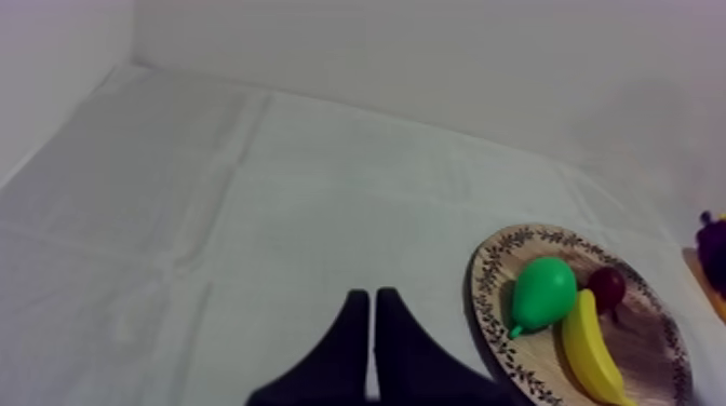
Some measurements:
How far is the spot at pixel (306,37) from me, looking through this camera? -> 614 millimeters
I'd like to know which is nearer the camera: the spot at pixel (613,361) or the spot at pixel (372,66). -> the spot at pixel (613,361)
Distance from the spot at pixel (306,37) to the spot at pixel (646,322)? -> 640 millimeters
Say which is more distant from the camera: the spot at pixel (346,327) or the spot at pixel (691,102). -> the spot at pixel (691,102)
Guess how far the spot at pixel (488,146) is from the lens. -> 694 millimeters
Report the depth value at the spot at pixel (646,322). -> 429 millimeters
